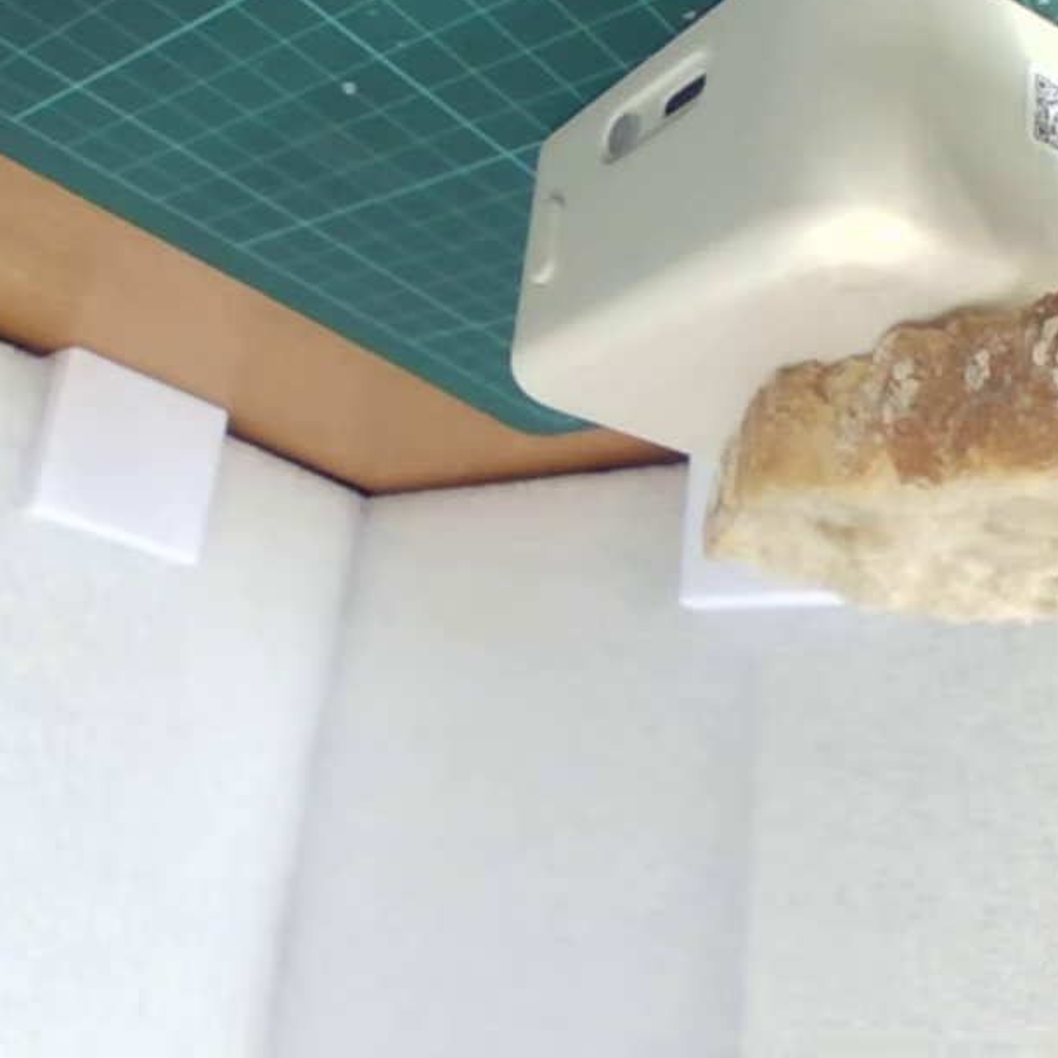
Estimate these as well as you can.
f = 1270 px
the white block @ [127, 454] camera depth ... 51 centimeters.
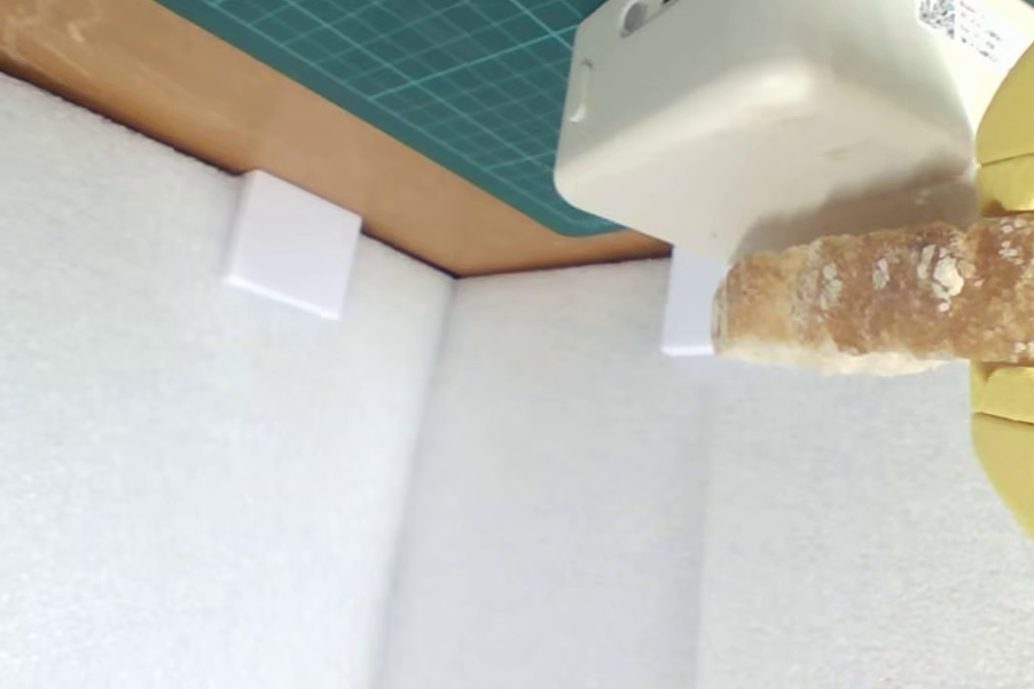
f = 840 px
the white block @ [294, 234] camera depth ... 50 centimeters.
